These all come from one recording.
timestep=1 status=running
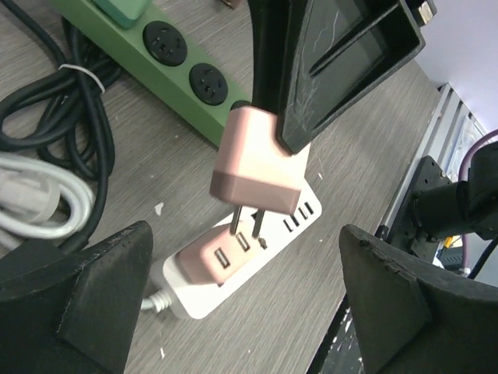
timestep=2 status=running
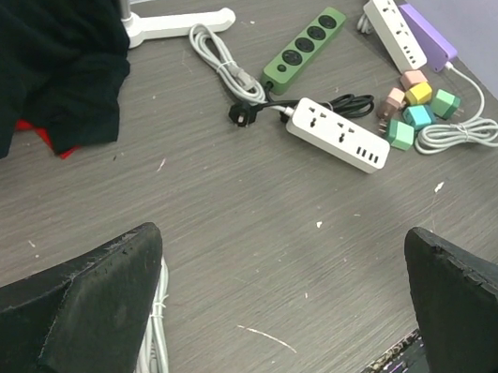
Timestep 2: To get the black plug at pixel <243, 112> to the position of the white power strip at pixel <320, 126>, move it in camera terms 116 millimetres right, 24 millimetres down and 21 millimetres back.
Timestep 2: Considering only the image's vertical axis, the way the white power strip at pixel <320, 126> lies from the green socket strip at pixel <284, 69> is down.
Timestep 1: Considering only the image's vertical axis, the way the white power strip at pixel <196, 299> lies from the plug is down.
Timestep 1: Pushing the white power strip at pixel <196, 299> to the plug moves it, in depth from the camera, closer
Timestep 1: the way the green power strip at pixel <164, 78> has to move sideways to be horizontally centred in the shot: right.
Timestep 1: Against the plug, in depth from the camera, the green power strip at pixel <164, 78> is farther.
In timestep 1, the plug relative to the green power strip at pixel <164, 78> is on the right.
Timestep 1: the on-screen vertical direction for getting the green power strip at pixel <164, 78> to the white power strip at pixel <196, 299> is down
